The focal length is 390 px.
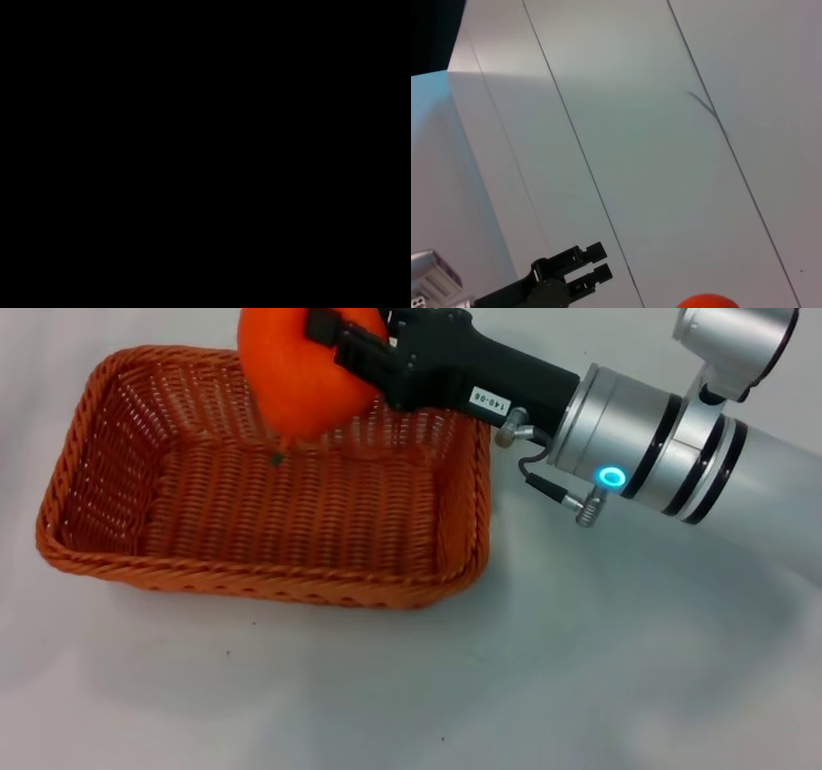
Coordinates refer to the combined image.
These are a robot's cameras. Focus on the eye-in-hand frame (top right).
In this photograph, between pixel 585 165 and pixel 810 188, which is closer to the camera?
pixel 810 188

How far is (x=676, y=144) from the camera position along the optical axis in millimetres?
503

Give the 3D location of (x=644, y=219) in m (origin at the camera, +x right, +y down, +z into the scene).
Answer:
(0.036, 0.099, 0.589)

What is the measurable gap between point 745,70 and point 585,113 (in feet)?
0.984

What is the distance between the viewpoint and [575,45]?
2.014ft

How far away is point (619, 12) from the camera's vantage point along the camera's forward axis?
522mm

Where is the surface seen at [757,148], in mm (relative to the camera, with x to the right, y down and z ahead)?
(146, -7, 417)

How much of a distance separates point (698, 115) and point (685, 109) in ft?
0.065

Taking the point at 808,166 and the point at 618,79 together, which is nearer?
the point at 808,166

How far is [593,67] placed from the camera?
59.3cm

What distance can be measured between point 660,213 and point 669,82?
188 mm

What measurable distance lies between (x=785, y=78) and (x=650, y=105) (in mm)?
187

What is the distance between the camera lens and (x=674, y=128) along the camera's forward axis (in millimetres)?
499

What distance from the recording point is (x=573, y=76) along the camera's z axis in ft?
2.104

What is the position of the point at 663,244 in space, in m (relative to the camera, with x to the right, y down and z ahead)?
(0.062, 0.131, 0.571)

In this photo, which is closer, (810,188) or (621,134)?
(810,188)

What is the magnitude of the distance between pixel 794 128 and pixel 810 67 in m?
0.059

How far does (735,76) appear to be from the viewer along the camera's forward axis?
415mm

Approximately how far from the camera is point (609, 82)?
574 millimetres

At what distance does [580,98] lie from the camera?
2.101 feet

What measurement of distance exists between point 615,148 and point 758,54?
0.270m
